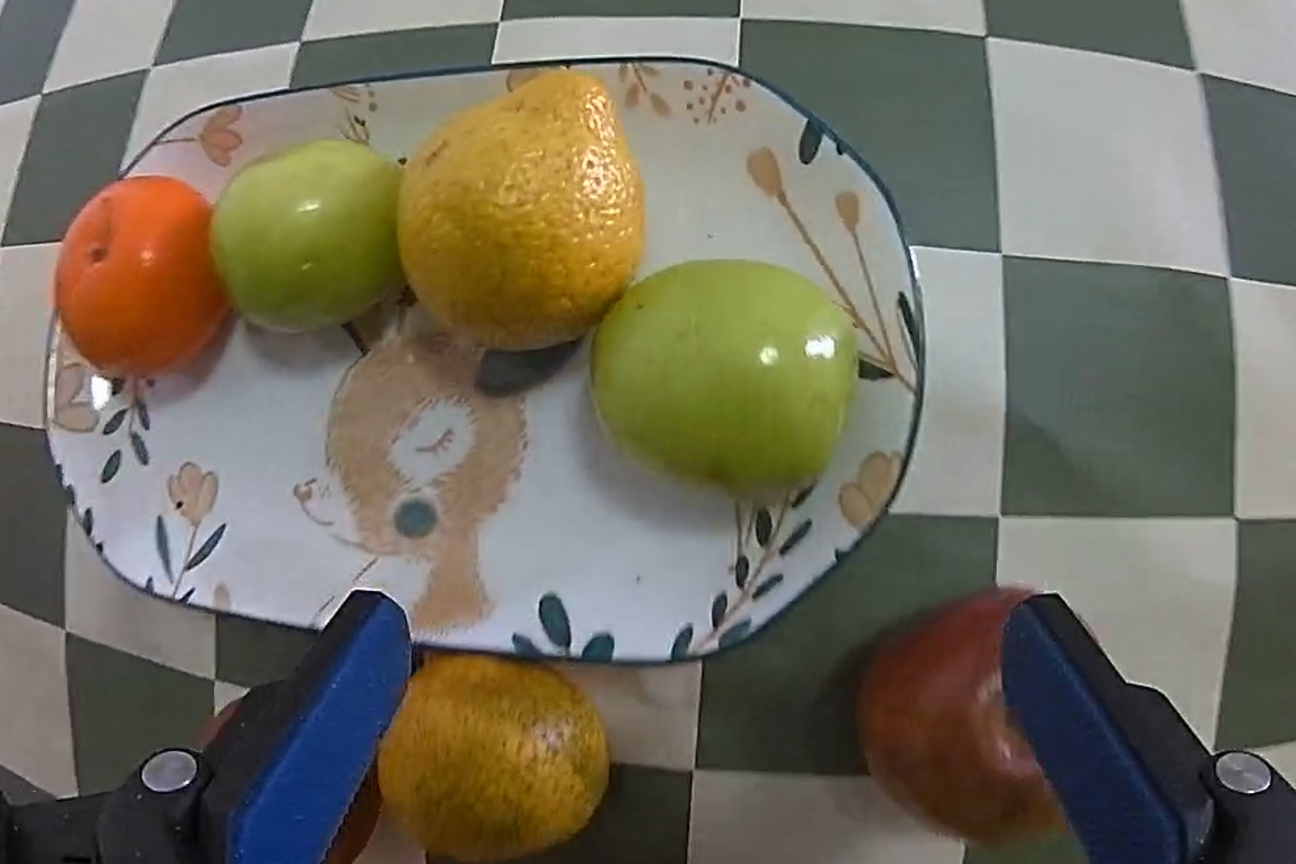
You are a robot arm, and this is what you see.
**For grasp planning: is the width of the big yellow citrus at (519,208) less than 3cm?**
no

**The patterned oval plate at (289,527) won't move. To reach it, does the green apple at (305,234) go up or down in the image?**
down

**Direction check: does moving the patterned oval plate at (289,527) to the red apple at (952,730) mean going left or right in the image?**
right

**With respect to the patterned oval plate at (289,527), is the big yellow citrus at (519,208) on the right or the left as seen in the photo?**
right

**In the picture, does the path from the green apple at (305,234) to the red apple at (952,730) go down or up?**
down

